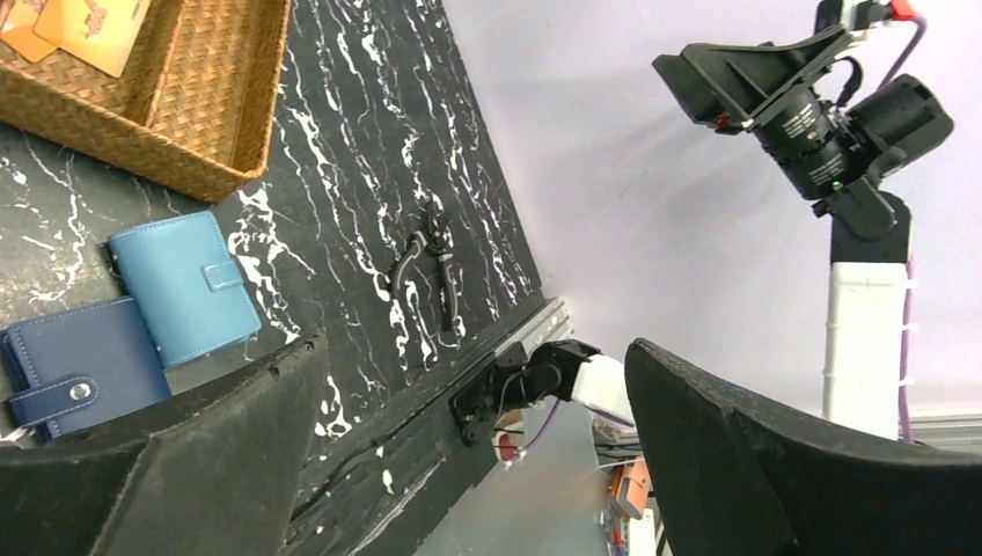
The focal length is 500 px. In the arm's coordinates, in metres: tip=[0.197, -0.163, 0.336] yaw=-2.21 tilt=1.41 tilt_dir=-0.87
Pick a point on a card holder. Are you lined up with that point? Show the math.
Card holder: at (178, 269)
Where the gripper would land if lowered straight down: (68, 424)
Error right in the image ~ 0.027 m
Error up in the image ~ 0.115 m
Image right, in the arm's axes = (cos(yaw), sin(yaw)) = (cos(-2.21), sin(-2.21)) = (-0.597, -0.803)
Image up, in the arm's axes = (-sin(yaw), cos(yaw)) = (0.803, -0.597)
Move = error right * image right + error up * image up = 0.027 * (-0.597, -0.803) + 0.115 * (0.803, -0.597) = (0.076, -0.090) m
Target = tip + move = (0.197, -0.163) + (0.076, -0.090) = (0.273, -0.253) m
Length of the move = sqrt(0.076**2 + (-0.090)**2) = 0.118 m
Lined up (within 0.02 m)? 0.118 >= 0.02, so no
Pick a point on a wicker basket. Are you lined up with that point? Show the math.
Wicker basket: at (175, 121)
Where the gripper would land if lowered straight down: (68, 424)
Error right in the image ~ 0.003 m
Error up in the image ~ 0.251 m
Image right, in the arm's axes = (cos(yaw), sin(yaw)) = (cos(-2.21), sin(-2.21)) = (-0.597, -0.803)
Image up, in the arm's axes = (-sin(yaw), cos(yaw)) = (0.803, -0.597)
Move = error right * image right + error up * image up = 0.003 * (-0.597, -0.803) + 0.251 * (0.803, -0.597) = (0.200, -0.152) m
Target = tip + move = (0.197, -0.163) + (0.200, -0.152) = (0.397, -0.315) m
Length of the move = sqrt(0.200**2 + (-0.152)**2) = 0.251 m
Lined up (within 0.02 m)? 0.251 >= 0.02, so no
